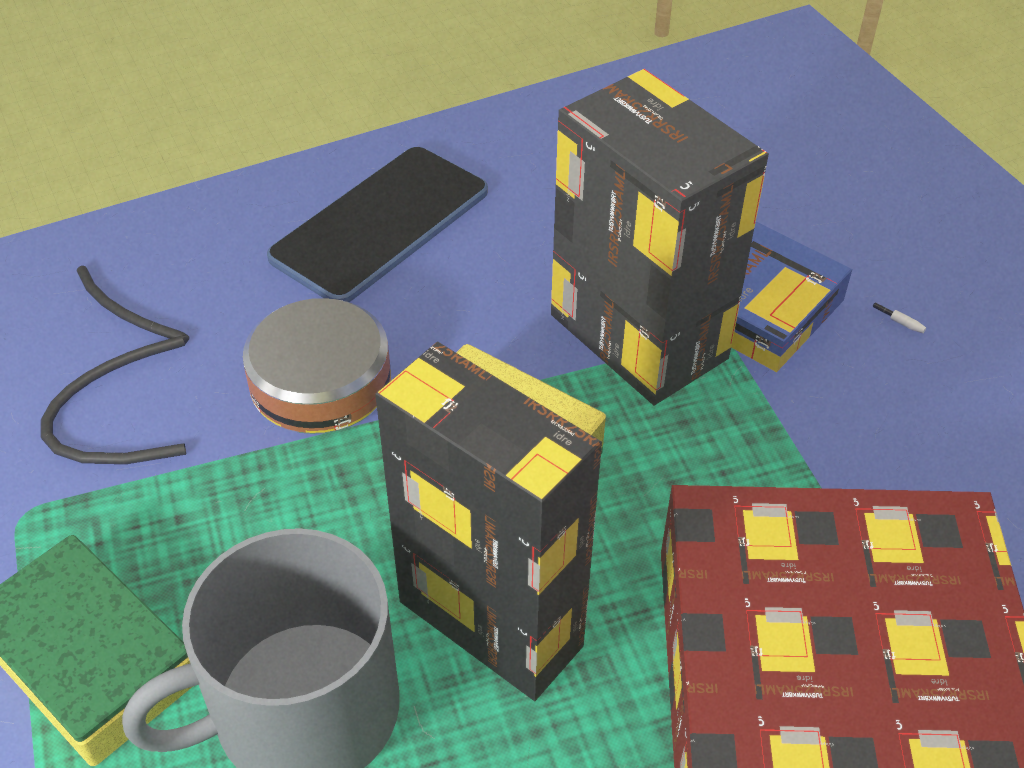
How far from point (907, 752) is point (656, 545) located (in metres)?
0.19

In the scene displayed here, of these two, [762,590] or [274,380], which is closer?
[762,590]

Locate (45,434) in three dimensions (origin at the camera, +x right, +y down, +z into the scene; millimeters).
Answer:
(-270, 29, 730)

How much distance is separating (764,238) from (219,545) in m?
0.39

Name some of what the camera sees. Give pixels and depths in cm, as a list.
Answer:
- sponge [83,646]: 60.9 cm

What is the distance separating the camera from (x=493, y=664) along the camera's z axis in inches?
24.82

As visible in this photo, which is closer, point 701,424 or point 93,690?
point 93,690

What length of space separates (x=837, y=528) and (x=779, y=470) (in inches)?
4.14

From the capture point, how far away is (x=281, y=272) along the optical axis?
831 millimetres

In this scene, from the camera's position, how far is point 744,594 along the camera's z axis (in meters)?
0.59

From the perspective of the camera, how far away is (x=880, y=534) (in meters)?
0.62

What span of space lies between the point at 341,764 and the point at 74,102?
1.97 meters

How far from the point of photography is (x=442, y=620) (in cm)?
63.9

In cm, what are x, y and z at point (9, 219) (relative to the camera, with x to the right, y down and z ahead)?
(-82.6, -27.1, 207.3)

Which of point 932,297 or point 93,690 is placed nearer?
point 93,690

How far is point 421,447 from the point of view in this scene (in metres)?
0.54

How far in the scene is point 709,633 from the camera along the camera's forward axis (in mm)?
580

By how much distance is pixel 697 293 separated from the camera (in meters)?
0.70
